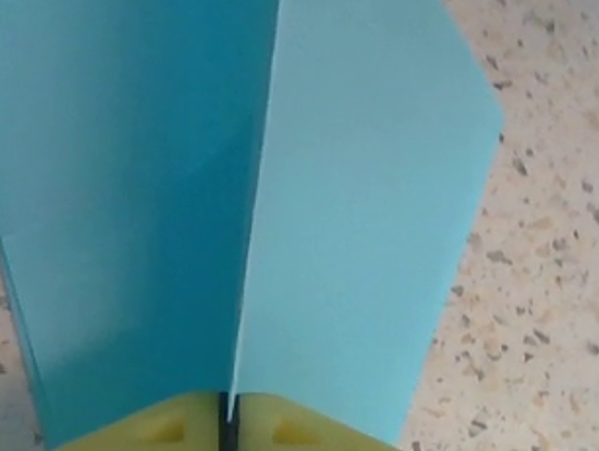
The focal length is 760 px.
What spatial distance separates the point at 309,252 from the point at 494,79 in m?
0.056

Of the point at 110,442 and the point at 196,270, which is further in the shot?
the point at 196,270

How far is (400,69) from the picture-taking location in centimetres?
14.8

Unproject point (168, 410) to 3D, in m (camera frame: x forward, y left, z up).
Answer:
(0.085, 0.015, -0.020)

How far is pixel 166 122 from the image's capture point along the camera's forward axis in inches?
5.12

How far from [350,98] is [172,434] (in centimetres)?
7.9

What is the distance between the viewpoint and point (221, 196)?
0.127m

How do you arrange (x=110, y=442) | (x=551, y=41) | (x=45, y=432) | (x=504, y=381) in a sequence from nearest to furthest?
(x=110, y=442) → (x=45, y=432) → (x=504, y=381) → (x=551, y=41)

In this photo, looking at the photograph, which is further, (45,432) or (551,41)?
(551,41)

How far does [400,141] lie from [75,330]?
67 millimetres

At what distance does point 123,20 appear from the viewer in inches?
5.34

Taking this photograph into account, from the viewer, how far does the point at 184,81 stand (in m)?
0.134

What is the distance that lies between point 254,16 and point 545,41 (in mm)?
62

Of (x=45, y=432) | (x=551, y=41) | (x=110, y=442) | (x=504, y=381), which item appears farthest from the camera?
(x=551, y=41)

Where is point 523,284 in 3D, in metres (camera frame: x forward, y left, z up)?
(0.137, -0.038, -0.010)

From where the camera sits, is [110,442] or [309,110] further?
[309,110]

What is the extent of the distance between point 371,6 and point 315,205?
4.7 cm

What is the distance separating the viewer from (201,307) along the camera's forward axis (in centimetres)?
11.9

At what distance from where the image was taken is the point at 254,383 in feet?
0.386

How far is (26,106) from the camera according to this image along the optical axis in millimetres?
124

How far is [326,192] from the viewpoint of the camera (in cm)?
13.3

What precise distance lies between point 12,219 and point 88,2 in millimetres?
45

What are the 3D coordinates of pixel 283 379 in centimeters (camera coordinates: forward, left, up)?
(11.9, 0.3, -2.3)
